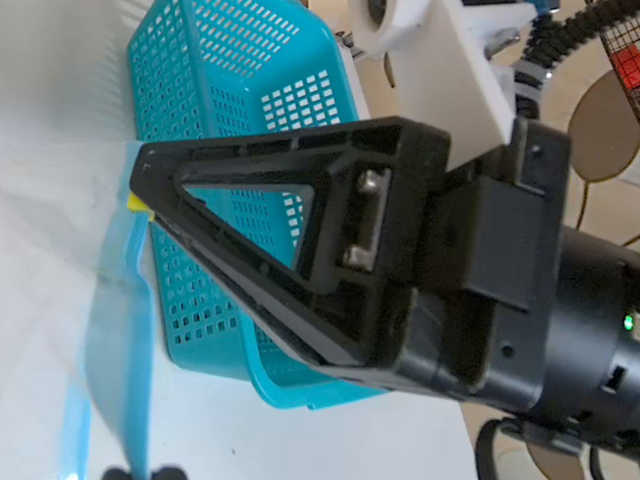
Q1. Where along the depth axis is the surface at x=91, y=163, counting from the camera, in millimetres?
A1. It's 438 mm away.

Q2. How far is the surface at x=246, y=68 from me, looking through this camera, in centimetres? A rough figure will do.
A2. Somewhere near 64 cm.

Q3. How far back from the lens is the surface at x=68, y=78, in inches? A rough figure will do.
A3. About 17 in.

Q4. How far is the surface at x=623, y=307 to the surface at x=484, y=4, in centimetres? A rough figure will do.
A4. About 9 cm.

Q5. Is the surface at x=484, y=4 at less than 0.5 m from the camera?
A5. Yep.

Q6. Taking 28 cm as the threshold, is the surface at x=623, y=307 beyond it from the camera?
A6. Nope.

